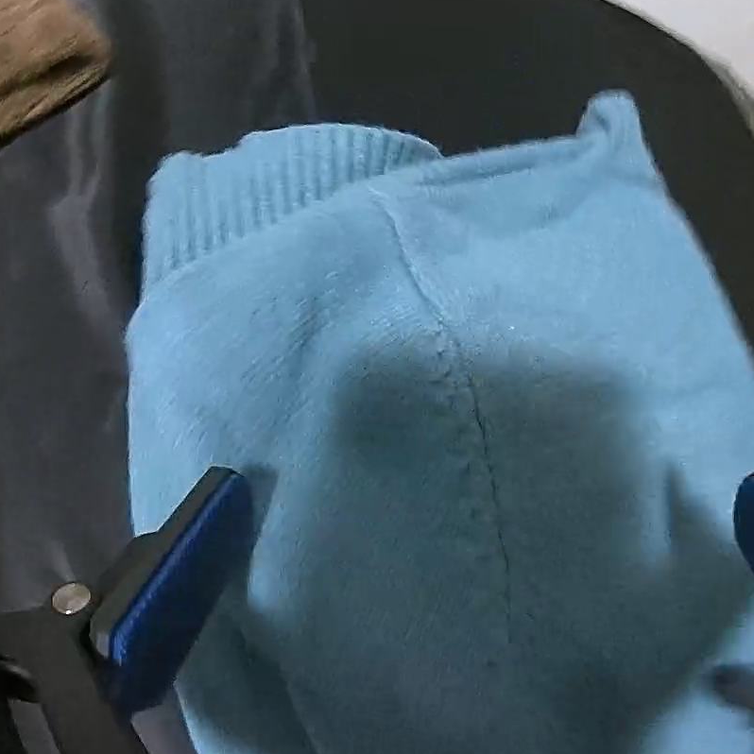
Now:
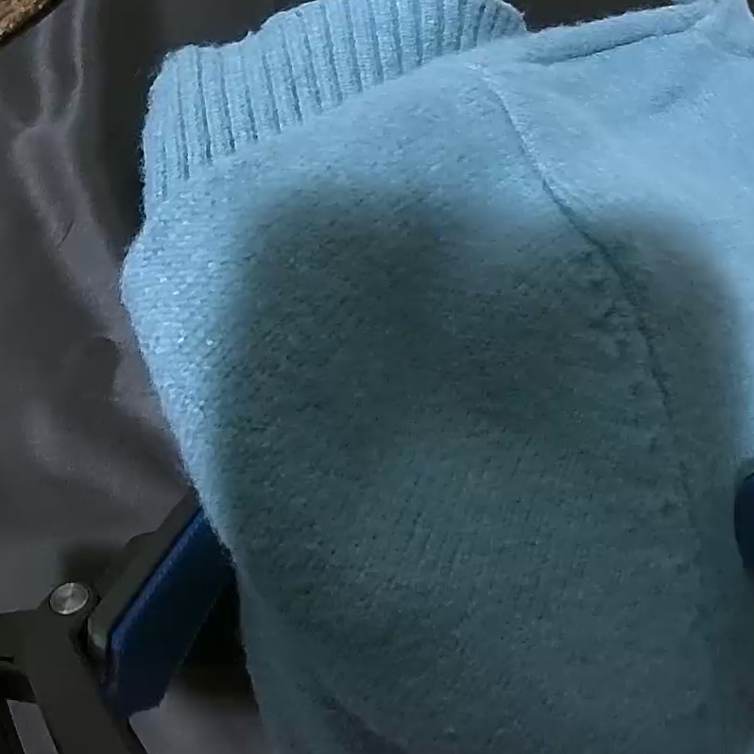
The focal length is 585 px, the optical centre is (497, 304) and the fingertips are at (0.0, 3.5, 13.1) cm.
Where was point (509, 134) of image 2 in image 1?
[393, 245]
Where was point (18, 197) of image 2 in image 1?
[47, 251]
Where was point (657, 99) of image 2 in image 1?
[532, 216]
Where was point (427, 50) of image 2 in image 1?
[357, 175]
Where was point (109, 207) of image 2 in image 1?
[117, 272]
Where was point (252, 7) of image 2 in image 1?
[235, 121]
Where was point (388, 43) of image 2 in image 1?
[327, 170]
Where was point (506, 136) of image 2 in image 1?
[390, 247]
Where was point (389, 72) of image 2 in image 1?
[325, 192]
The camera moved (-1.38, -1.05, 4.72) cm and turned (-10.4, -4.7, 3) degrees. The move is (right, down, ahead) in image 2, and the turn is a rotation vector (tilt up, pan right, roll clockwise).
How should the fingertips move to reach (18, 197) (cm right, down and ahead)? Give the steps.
In image 1: (47, 251)
Lens distortion: significant, but it mostly cancels in the depth
With the camera's turn undone = (47, 251) rotated by (10.4, 4.7, -3) degrees = (103, 169)
Disparity in x = 103 - 18 = 85 px
Pixels from centre = 103 - 497 = -394 px
Depth = (focal length * move right - pixels from centre * move ahead) / disparity = (585 * (-1.38) - (-394) * 4.72) / 85 = (-807.3 - (-1859.68)) / 85 = 1052.38 / 85 = 12.4 cm
Right of the camera ≈ -13.8 cm
Down from the camera ≈ -3.1 cm
Offset = (right, down, depth) - fingertips = (-13.8, -3.1, 12.4) - (0.0, 3.5, 13.1) = (-13.8, -6.6, -0.7) cm
Would closing now pinch that exact spot? no
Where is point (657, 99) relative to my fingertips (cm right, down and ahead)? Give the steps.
In image 1: (532, 216)
Lens distortion: too large to triangulate
Depth ≈ 14.2 cm
Right of the camera ≈ 4.2 cm
Down from the camera ≈ -5.4 cm
Offset = (right, down, depth) - fingertips = (4.2, -5.4, 14.2) - (0.0, 3.5, 13.1) = (4.2, -8.9, 1.1) cm
Would closing now pinch that exact spot? no
